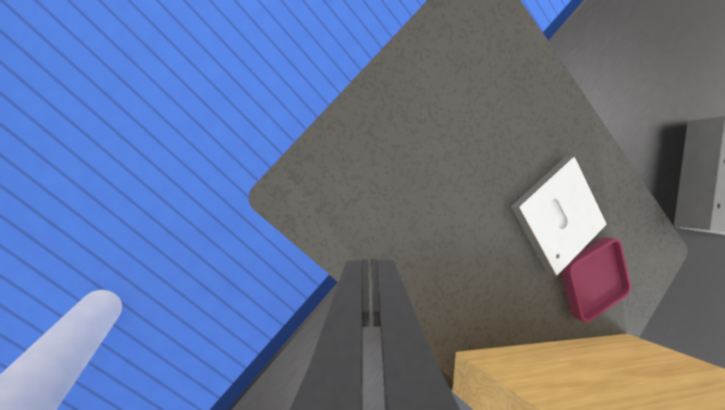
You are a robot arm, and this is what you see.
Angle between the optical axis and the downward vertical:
22°
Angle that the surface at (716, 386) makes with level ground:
90°
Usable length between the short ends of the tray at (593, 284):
7 cm
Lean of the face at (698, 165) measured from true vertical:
0°
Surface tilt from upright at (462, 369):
0°
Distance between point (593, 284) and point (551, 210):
10 cm
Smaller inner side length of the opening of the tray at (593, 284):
6 cm
